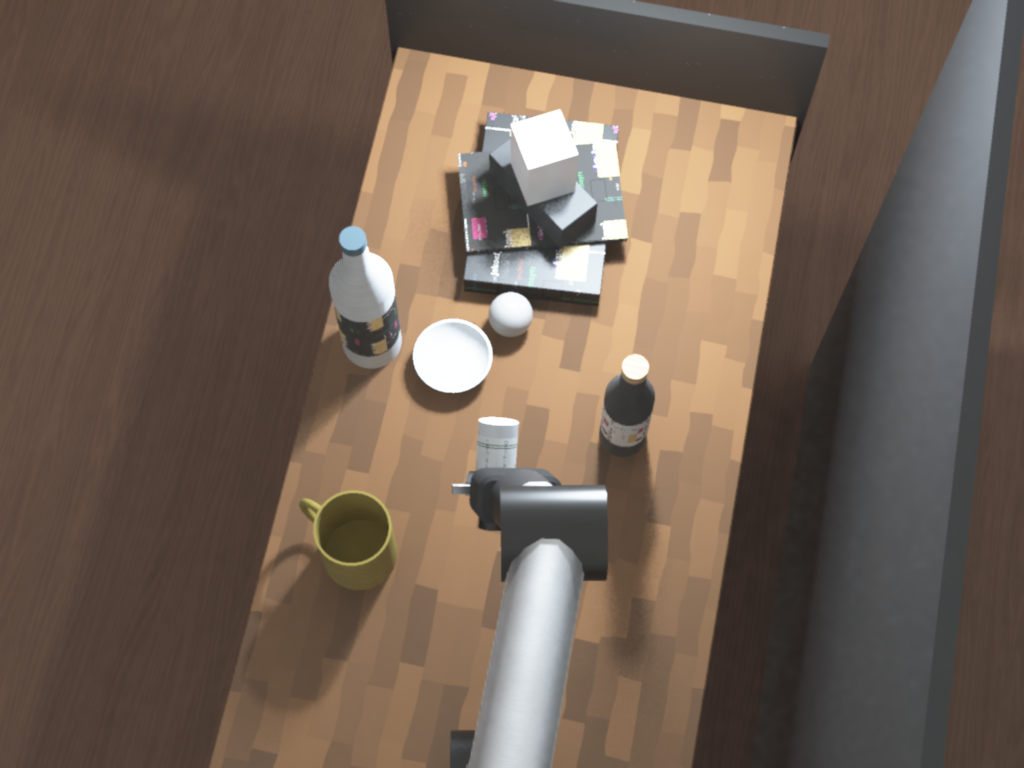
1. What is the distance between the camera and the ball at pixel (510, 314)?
around 2.16 metres
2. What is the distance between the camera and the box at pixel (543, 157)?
around 2.08 metres
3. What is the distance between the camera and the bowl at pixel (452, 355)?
around 2.20 metres
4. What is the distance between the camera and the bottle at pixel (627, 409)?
around 2.01 metres
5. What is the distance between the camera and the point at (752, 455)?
around 3.08 metres
